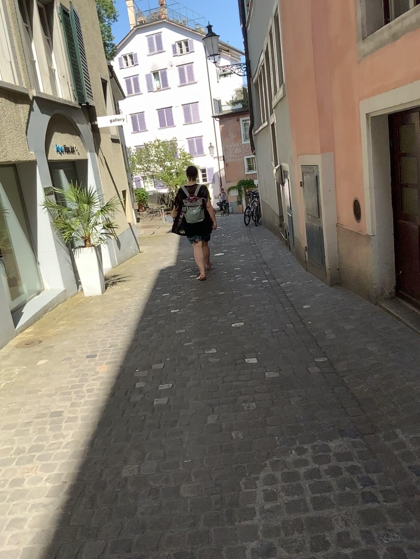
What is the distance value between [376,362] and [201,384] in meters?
1.21

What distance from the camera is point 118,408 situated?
300 centimetres

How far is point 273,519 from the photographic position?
1.90 metres

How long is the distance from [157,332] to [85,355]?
0.73 metres

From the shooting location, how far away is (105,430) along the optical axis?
275 cm

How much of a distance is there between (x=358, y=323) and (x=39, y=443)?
266 cm

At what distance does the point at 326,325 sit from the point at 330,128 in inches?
78.0

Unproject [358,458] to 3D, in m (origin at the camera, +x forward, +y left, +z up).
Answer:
(2.22, -0.70, -0.86)

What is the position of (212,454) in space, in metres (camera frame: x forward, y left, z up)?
(2.39, -0.01, -0.91)

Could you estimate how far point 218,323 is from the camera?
453 centimetres

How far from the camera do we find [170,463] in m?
2.36

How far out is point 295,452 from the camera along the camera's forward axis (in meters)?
2.33

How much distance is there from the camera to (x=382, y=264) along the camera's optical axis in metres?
4.17

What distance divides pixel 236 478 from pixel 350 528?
0.57 m

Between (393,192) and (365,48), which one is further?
(393,192)

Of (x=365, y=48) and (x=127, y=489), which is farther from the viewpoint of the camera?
(x=365, y=48)

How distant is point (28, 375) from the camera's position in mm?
3781

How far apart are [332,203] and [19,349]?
11.5 ft

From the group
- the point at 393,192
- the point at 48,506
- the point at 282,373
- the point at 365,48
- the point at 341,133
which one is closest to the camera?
the point at 48,506

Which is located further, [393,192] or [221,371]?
[393,192]

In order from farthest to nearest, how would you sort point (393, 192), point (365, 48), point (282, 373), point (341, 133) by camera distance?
1. point (341, 133)
2. point (393, 192)
3. point (365, 48)
4. point (282, 373)

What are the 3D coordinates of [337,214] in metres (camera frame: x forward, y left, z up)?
(4.85, -1.31, 0.66)

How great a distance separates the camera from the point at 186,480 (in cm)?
221
